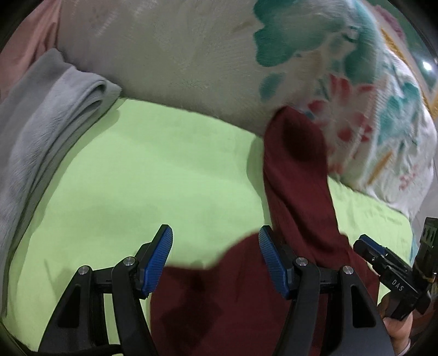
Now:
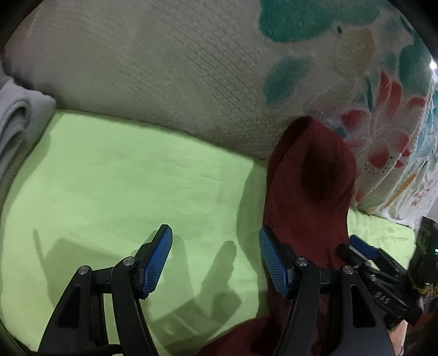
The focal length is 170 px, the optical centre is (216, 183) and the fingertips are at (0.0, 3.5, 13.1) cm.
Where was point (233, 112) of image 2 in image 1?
[242, 105]
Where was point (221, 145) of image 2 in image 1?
[235, 125]
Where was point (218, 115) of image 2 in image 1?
[233, 106]
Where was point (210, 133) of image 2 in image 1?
[228, 117]
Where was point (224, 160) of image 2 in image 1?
[236, 137]
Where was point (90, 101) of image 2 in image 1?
[145, 92]
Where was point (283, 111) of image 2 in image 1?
[271, 103]
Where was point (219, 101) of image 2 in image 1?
[234, 98]
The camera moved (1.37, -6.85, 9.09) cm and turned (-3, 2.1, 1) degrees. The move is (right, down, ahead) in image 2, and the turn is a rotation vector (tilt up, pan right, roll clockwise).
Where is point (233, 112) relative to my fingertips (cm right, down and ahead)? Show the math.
Same point in image 1: (242, 105)
Lens distortion: too large to triangulate
Estimated depth ~ 13.3 cm
Right of the camera ~ 1.4 cm
Down from the camera ~ -5.9 cm
Offset = (right, down, depth) - fingertips = (1.4, -5.9, 13.3) - (0.0, 3.5, 13.1) = (1.4, -9.4, 0.2) cm
Would closing now pinch that exact spot? no
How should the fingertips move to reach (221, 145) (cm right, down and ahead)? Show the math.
Same point in image 1: (235, 125)
Lens distortion: too large to triangulate
Estimated depth ~ 16.3 cm
Right of the camera = (x - centre x) * depth / focal length = (221 - 216) * 16.3 / 170 = 0.5 cm
Down from the camera = (y - centre y) * depth / focal length = (145 - 183) * 16.3 / 170 = -3.6 cm
Offset = (right, down, depth) - fingertips = (0.5, -3.6, 16.3) - (0.0, 3.5, 13.1) = (0.5, -7.1, 3.2) cm
Would closing now pinch that exact spot? no
